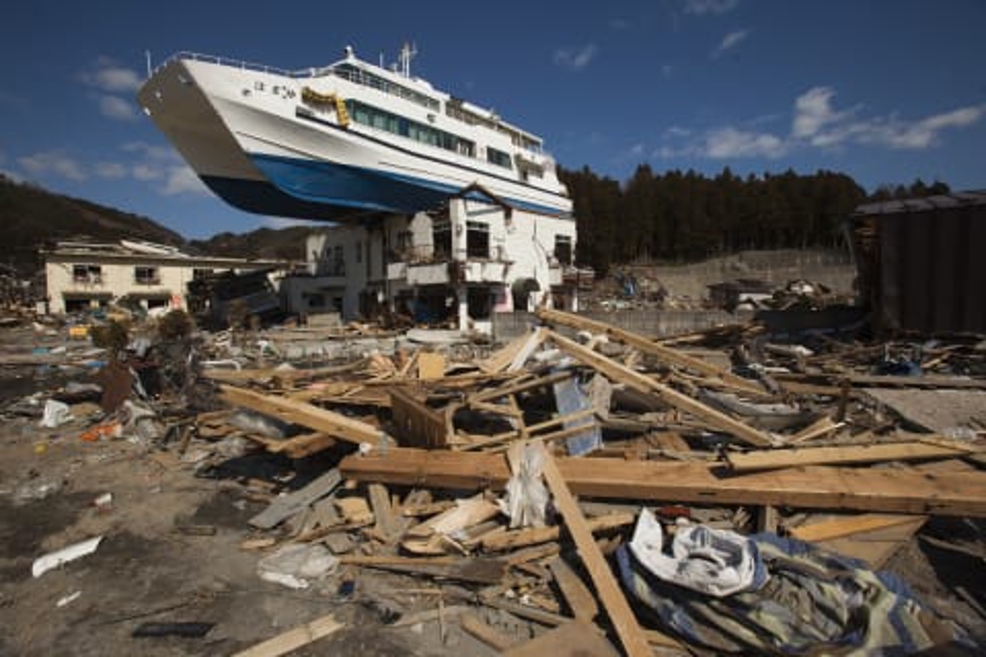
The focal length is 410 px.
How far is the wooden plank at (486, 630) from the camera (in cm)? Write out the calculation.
Opposite edges: (460, 617), (509, 648)
Real size ≈ 40.8 cm
Apparent size = √((509 − 460)² + (648 − 617)²) = 58 px
Depth = focal length × real size ÷ apparent size = 410 × 40.8 ÷ 58 = 288.4 cm
